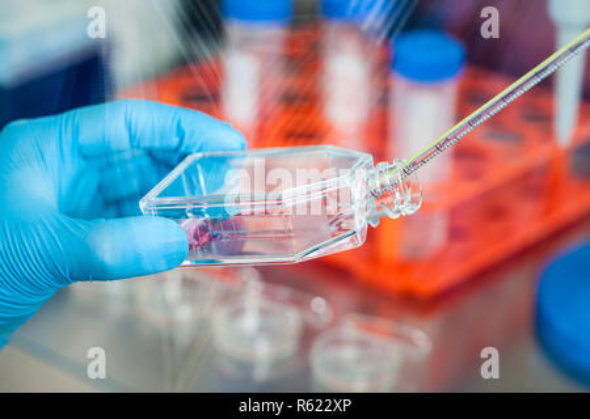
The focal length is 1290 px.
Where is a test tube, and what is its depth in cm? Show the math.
Position in the image: (425, 122)
Endpoints: (422, 255), (425, 30)
Span in the image = √((425 − 422)² + (255 − 30)²) = 225 px
Physical span ≈ 10.6 cm
Depth = focal length × physical span ÷ span in the image = 1290 × 10.6 ÷ 225 = 60.8 cm
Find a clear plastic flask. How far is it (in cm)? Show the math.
Position in the image: (279, 203)
Endpoints: (143, 211), (421, 193)
Span in the image = √((421 − 143)² + (211 − 193)²) = 279 px
Physical span ≈ 10.0 cm
Depth = focal length × physical span ÷ span in the image = 1290 × 10.0 ÷ 279 = 46.2 cm
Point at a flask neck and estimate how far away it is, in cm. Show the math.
Position in the image: (391, 193)
Endpoints: (375, 225), (399, 159)
Span in the image = √((399 − 375)² + (225 − 159)²) = 70 px
Physical span ≈ 2.5 cm
Depth = focal length × physical span ÷ span in the image = 1290 × 2.5 ÷ 70 = 46.1 cm
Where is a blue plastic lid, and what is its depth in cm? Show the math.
Position in the image: (428, 55)
Endpoints: (393, 54), (464, 58)
Span in the image = √((464 − 393)² + (58 − 54)²) = 71 px
Physical span ≈ 3.2 cm
Depth = focal length × physical span ÷ span in the image = 1290 × 3.2 ÷ 71 = 58.1 cm
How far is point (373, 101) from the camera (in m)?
0.664
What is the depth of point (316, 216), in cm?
45.9
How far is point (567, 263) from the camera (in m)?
0.608
